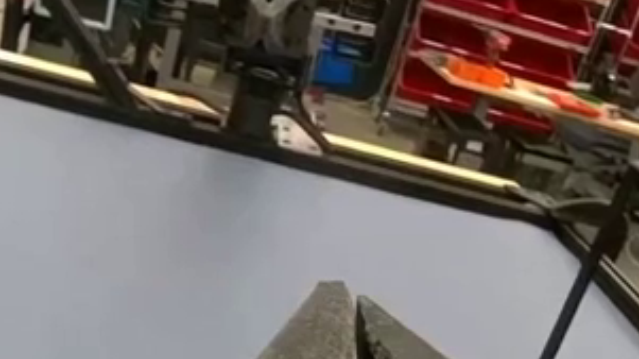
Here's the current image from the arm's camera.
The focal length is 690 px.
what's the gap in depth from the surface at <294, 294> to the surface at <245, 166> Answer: approximately 19.9 cm
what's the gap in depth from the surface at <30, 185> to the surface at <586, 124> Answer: approximately 221.3 cm
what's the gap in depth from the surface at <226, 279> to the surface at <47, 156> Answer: approximately 10.1 cm
